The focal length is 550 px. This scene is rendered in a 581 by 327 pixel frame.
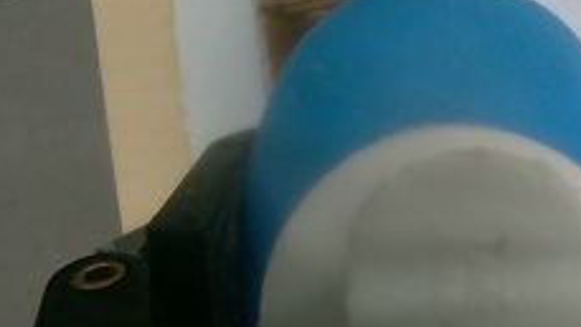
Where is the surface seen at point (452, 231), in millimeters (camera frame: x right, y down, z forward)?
(18, 8, 59)

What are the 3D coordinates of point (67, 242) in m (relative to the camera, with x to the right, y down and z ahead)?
(-0.488, 0.172, 1.309)

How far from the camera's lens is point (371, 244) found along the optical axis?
61 mm

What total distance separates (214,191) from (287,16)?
9.20 inches

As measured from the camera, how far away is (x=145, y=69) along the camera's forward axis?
1.669 feet

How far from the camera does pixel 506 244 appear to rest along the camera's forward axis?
58 mm

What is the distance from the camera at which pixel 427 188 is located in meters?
0.06

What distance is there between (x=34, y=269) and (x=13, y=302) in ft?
0.32

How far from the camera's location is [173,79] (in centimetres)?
50.2

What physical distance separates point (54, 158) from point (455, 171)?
134.5 cm

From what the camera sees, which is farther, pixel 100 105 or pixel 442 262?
pixel 100 105

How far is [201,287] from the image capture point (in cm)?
7.9

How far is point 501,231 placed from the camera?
5.8cm

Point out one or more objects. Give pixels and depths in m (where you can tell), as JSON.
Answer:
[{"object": "white cap", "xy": [460, 287], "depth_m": 0.057}, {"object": "bottle", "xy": [435, 79]}]

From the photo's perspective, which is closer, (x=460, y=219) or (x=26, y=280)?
(x=460, y=219)

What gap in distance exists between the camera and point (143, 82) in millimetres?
511

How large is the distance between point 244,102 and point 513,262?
0.42m
